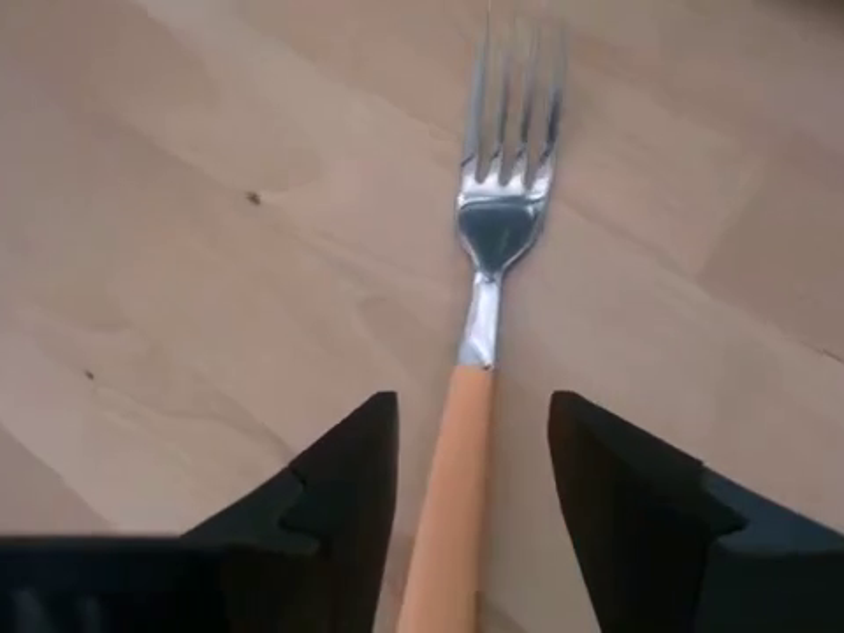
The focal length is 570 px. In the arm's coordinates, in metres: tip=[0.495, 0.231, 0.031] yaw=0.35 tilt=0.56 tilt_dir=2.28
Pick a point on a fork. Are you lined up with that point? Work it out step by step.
Fork: pixel (473, 317)
Going straight down, the gripper lands at: (500, 412)
Gap right in the picture ≈ -0.007 m
Gap up in the picture ≈ 0.025 m
Picture right, in the arm's axes = (cos(yaw), sin(yaw)) = (cos(0.35), sin(0.35)) = (0.939, 0.343)
Picture up, in the arm's axes = (-sin(yaw), cos(yaw)) = (-0.343, 0.939)
Move = gap right × picture right + gap up × picture up = -0.007 × (0.939, 0.343) + 0.025 × (-0.343, 0.939) = (-0.015, 0.021) m
New position = tip + move = (0.495, 0.231) + (-0.015, 0.021) = (0.480, 0.252) m
Length of the move = √((-0.015)² + 0.021²) = 0.026 m
Lined up (within 0.02 m)? 0.026 ≥ 0.02, so no
